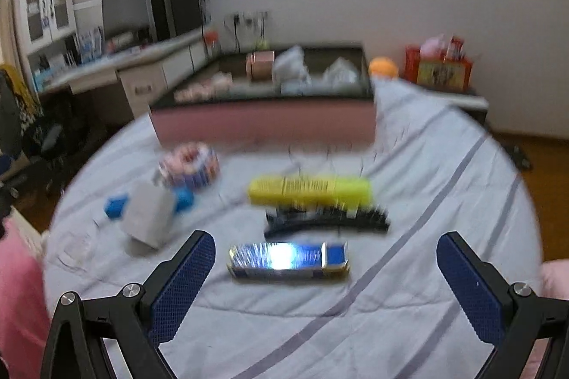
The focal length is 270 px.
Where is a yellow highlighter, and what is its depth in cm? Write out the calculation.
Pixel: (351, 193)
Edges: (248, 189), (371, 193)
Apparent size = √((371 - 248)² + (193 - 189)²) = 123 px
Physical size ≈ 10.1 cm
Distance = focal length × physical size / apparent size = 270 × 10.1 / 123 = 22.2 cm
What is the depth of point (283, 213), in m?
0.197
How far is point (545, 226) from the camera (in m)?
0.940
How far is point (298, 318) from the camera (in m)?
0.134
